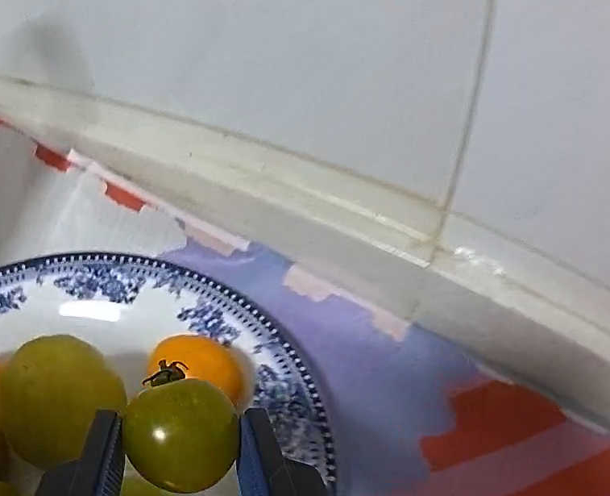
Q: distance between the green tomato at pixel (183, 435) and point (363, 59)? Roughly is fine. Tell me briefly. approx 0.14 m
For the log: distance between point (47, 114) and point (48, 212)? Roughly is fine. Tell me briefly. Looks like 0.08 m.
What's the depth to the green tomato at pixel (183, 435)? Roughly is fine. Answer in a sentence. It's about 0.10 m away.
